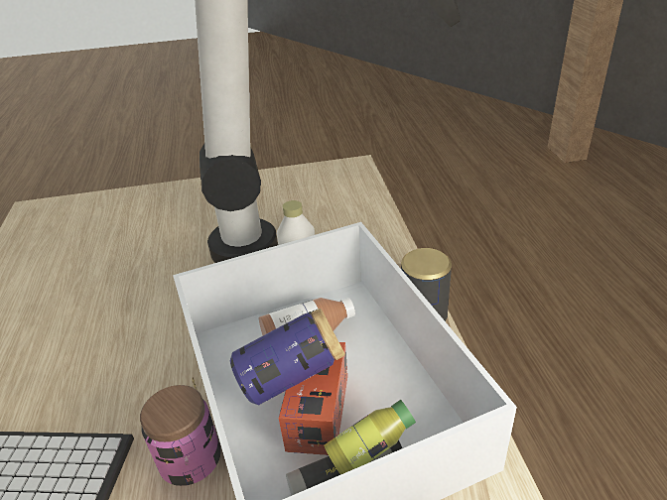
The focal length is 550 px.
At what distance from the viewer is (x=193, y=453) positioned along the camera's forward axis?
0.640 m

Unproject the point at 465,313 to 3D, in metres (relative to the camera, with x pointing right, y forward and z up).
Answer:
(0.438, 1.833, -0.213)

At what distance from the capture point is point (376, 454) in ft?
1.968

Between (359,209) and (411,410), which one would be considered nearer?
(411,410)

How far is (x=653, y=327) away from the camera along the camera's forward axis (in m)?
1.726

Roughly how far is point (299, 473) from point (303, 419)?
0.059 meters

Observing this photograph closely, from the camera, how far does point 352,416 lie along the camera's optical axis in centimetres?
73.1

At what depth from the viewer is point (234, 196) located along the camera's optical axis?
36.54 inches

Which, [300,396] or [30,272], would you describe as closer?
[300,396]

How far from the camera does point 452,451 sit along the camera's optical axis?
0.584m

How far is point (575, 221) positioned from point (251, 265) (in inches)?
69.52

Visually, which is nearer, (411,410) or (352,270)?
(411,410)

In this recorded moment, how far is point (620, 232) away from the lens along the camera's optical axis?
7.016 feet

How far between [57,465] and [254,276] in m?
0.355

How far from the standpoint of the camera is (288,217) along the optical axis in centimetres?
86.3

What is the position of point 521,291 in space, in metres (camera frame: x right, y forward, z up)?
(0.652, 1.905, -0.143)

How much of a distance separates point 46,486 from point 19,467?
55mm
